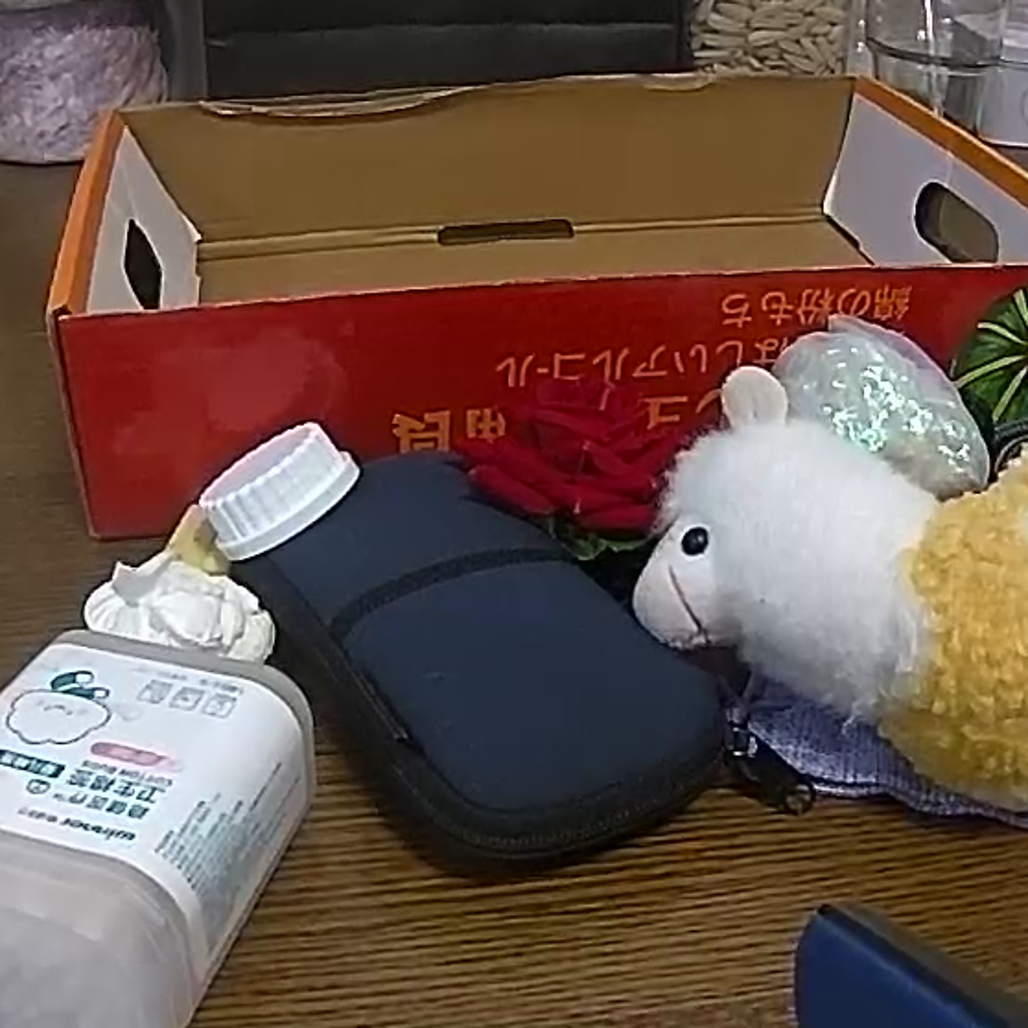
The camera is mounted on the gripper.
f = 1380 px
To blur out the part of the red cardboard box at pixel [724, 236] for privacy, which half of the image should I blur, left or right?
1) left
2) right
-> 2)
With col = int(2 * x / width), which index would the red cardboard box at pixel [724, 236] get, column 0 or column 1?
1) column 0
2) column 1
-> 2)
